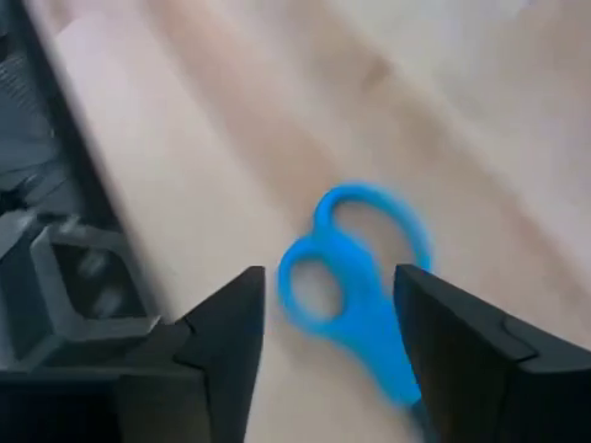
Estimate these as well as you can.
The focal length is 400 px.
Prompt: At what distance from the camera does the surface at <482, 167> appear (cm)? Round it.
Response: 15 cm.

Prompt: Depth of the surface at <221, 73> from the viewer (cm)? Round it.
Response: 20 cm.

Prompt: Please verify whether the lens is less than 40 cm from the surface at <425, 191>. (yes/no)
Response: Yes.

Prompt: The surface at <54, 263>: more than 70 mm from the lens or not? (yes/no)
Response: Yes.

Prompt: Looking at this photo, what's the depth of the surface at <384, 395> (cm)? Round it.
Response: 14 cm.

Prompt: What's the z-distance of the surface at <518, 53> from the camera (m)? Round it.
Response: 0.15 m.

